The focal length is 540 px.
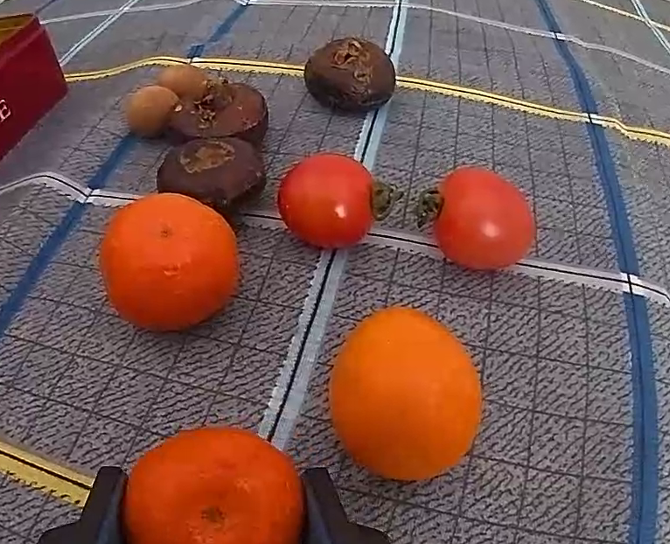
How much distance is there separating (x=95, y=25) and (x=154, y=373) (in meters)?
0.312

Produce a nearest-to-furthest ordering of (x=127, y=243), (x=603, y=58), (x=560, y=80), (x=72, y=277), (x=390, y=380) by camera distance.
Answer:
1. (x=390, y=380)
2. (x=127, y=243)
3. (x=72, y=277)
4. (x=560, y=80)
5. (x=603, y=58)

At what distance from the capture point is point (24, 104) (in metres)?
0.238

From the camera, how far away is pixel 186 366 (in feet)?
0.493

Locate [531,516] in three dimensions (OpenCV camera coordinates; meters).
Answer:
(0.054, 0.059, 0.122)

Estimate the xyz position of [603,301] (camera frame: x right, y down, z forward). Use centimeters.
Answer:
(9.3, 0.7, 16.8)

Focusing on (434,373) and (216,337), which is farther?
(216,337)

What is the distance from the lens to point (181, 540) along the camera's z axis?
0.084 metres

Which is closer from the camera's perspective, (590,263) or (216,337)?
(216,337)

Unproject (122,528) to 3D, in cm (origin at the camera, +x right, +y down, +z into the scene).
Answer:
(-3.9, 4.9, 8.8)

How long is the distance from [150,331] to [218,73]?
163 mm

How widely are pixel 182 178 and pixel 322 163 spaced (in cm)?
4.7

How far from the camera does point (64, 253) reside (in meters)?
0.181

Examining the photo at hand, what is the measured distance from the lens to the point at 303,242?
0.182 m

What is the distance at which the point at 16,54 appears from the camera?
0.730ft

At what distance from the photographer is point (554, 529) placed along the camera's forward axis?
0.119 meters

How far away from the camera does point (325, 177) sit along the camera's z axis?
0.166 m

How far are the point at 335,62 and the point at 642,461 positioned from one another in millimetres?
192

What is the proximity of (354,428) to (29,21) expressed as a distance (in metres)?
0.261

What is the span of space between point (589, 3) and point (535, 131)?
245 millimetres

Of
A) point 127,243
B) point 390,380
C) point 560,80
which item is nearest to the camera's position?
point 390,380

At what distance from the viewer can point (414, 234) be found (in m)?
0.187

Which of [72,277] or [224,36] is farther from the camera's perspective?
[224,36]
